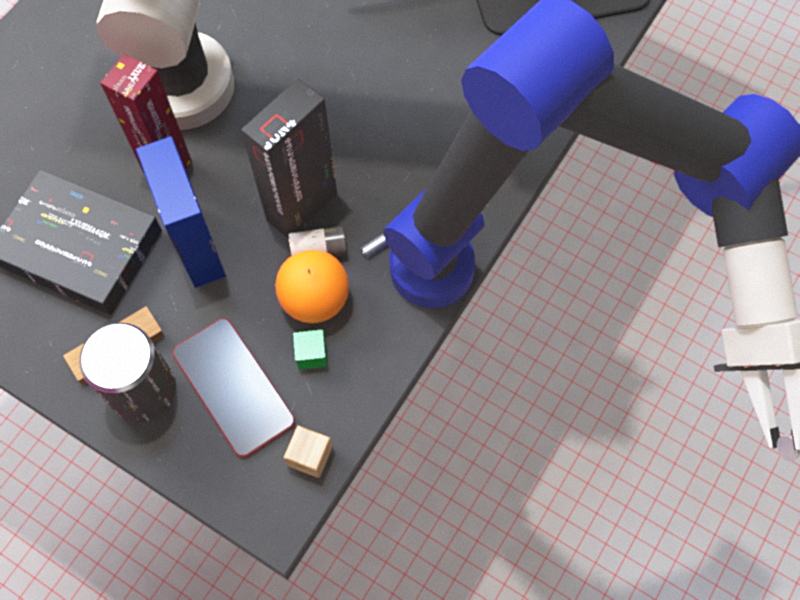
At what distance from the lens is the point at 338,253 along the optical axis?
1130 mm

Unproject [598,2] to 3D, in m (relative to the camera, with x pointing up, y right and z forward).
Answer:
(0.378, 0.252, 1.275)

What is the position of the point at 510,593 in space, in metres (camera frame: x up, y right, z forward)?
(-0.512, 0.193, 1.749)

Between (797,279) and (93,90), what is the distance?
1394mm

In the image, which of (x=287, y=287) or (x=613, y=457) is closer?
(x=287, y=287)

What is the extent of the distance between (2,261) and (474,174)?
1.926 ft

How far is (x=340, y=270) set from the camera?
107.9 centimetres

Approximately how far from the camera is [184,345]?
110.0 centimetres

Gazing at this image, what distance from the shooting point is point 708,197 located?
0.830 metres

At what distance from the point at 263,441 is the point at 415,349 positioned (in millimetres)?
193

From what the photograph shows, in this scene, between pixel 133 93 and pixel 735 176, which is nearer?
pixel 735 176

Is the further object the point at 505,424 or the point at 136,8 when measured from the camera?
the point at 505,424

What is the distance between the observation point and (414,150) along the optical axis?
1.204m

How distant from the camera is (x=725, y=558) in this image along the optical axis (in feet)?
5.804

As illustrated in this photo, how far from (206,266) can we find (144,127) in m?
0.162

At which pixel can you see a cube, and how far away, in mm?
(308, 451), 1024 mm

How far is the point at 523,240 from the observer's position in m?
2.015

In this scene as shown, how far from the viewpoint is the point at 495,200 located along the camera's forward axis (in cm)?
117.6
